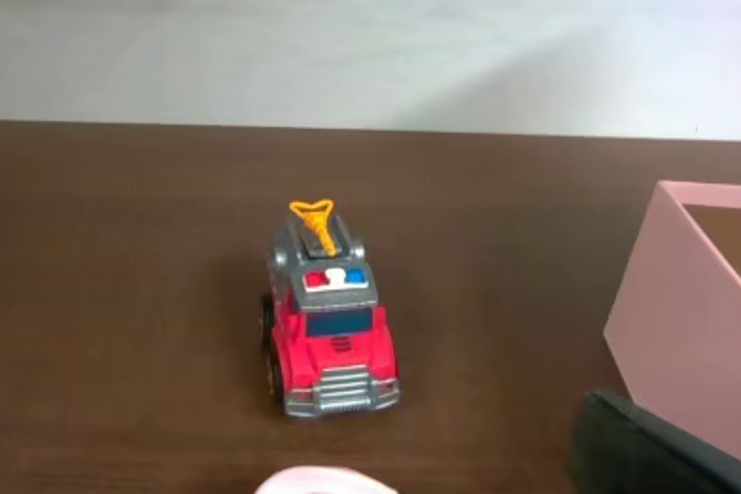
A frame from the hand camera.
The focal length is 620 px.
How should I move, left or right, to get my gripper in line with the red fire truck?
right

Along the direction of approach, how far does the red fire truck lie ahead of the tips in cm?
16.9 centimetres

